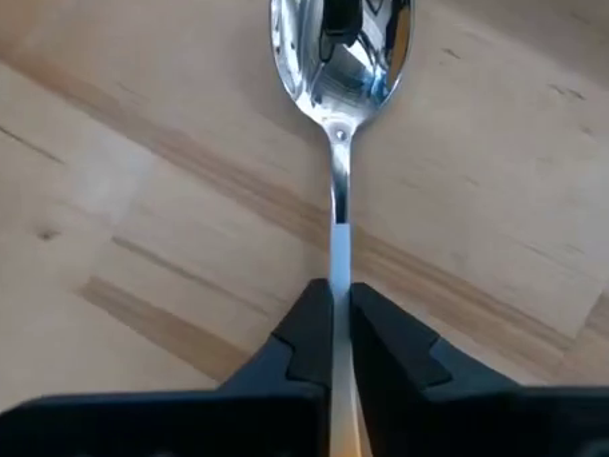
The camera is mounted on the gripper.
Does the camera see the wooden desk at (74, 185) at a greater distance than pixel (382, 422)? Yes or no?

yes

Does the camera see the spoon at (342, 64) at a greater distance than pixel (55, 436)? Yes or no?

yes

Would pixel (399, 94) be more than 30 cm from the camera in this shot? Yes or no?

no

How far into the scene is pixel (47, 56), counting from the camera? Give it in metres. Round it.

0.11

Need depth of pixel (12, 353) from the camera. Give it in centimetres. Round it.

11

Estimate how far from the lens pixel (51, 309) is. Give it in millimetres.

112

